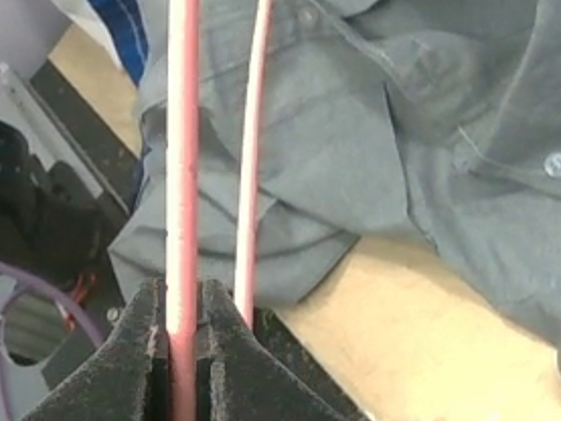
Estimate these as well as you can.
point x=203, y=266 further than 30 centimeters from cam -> yes
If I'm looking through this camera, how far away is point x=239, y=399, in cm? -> 8.8 centimeters
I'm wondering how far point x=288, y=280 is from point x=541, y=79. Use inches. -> 7.8 inches
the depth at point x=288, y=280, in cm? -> 47.3 centimeters
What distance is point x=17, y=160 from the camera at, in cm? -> 53.0 centimeters
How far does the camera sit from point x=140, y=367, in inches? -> 3.8 inches
